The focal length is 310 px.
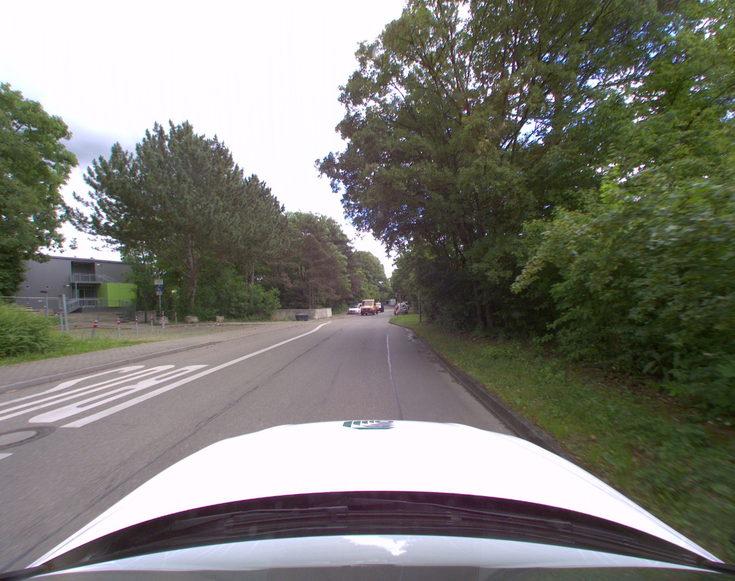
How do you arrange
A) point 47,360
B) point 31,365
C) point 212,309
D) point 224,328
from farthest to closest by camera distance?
1. point 212,309
2. point 224,328
3. point 47,360
4. point 31,365

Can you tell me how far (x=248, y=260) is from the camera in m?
21.7

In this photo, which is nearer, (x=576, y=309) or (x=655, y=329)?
(x=655, y=329)

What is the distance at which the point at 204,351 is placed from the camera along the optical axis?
1069 cm

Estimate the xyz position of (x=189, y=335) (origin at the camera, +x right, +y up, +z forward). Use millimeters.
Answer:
(-9448, -2363, 16168)

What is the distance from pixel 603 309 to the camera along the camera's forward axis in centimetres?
455

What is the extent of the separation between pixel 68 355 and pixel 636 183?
13.6 meters

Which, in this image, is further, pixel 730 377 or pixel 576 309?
pixel 576 309

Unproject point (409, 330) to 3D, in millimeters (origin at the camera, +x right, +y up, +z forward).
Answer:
(2360, -2223, 17280)

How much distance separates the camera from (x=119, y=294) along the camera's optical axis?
143ft

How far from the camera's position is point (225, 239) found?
19.1 meters

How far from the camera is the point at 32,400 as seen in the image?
5.11 m

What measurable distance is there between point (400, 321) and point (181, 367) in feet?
55.5

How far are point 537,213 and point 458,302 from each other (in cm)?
664

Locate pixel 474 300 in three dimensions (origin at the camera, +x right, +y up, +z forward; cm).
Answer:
(352, -35, 1018)

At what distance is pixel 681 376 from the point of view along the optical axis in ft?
9.56

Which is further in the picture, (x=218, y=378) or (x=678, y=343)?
(x=218, y=378)

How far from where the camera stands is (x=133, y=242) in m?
21.8

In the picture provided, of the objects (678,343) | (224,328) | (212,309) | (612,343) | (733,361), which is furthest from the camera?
(212,309)

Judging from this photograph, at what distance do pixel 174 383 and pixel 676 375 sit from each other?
7530mm

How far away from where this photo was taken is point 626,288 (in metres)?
4.04

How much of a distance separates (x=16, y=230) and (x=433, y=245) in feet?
86.6

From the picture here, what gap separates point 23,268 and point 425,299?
41.6 m
